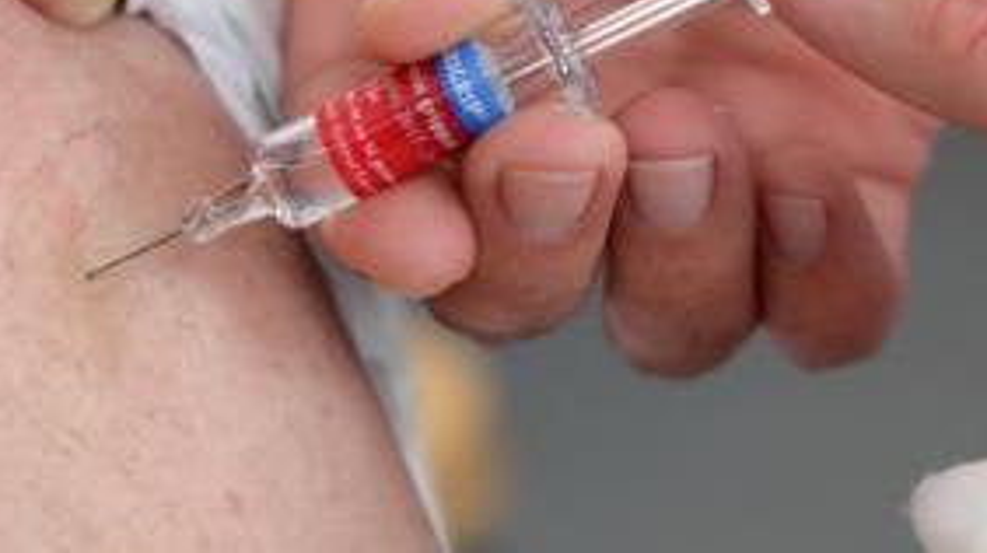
What is the real-world size of the red label on syringe at pixel (411, 120) at its longest? Reply in plain English.

Somewhere around 0.026 m.

